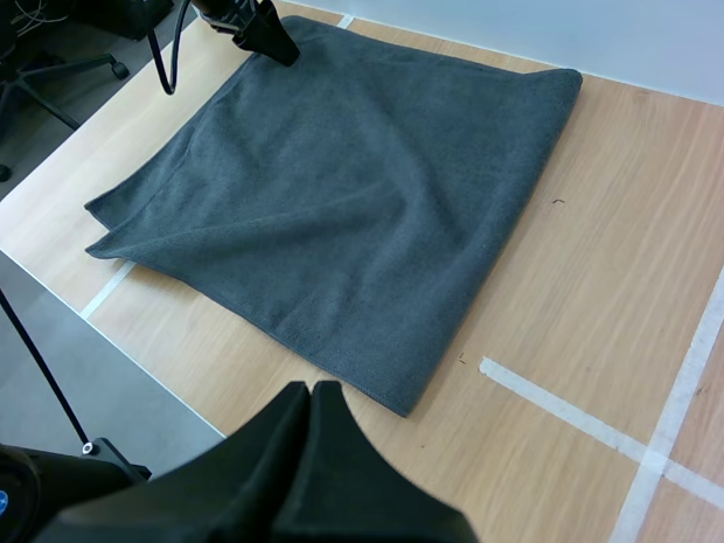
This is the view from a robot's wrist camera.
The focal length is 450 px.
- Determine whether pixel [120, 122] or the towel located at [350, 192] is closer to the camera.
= towel located at [350, 192]
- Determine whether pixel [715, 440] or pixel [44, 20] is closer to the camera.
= pixel [715, 440]
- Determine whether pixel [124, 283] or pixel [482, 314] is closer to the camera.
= pixel [482, 314]
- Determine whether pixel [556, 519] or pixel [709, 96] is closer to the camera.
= pixel [556, 519]
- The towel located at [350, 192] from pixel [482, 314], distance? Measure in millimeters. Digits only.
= 163
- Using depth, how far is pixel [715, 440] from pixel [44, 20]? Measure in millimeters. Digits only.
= 2786
